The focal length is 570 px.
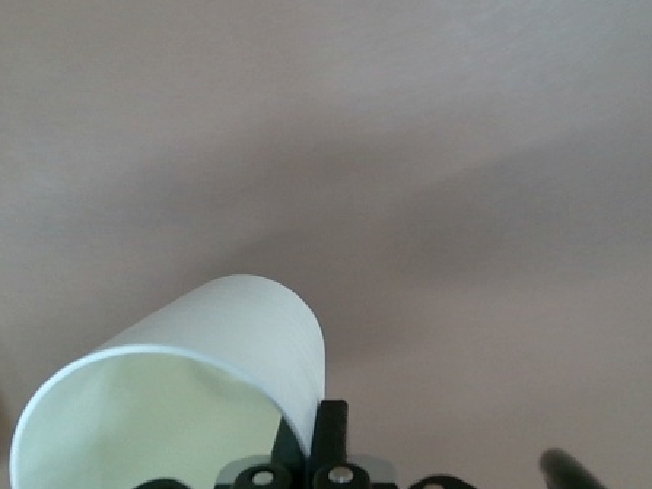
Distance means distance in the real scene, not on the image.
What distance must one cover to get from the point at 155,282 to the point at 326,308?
100 mm

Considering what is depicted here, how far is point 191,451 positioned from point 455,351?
0.542 ft

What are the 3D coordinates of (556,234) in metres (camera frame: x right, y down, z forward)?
(0.122, -0.005, 0.292)

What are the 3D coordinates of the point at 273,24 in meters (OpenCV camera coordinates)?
(-0.027, -0.112, 0.285)

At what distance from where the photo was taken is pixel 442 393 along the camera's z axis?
1.064 ft

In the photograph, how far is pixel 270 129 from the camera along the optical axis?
29.9cm

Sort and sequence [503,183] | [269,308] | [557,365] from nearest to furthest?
[269,308], [503,183], [557,365]

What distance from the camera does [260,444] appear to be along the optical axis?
8.49 inches

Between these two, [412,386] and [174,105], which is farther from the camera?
[412,386]

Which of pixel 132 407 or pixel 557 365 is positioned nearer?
pixel 132 407

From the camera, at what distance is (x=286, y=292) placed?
0.21 metres

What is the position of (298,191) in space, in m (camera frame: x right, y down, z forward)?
(-0.015, -0.029, 0.306)

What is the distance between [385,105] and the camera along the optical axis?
0.29 m

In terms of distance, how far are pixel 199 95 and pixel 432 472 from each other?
25.5cm

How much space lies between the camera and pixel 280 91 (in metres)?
0.29

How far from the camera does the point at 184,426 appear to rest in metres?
0.21

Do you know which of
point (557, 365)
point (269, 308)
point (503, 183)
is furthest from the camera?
point (557, 365)

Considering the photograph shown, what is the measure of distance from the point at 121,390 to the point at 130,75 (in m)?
0.18

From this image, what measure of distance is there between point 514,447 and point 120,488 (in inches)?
9.20

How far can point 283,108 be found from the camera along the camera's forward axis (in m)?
0.29

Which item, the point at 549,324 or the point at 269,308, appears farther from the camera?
the point at 549,324

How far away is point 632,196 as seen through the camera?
282 mm

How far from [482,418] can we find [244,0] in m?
0.26
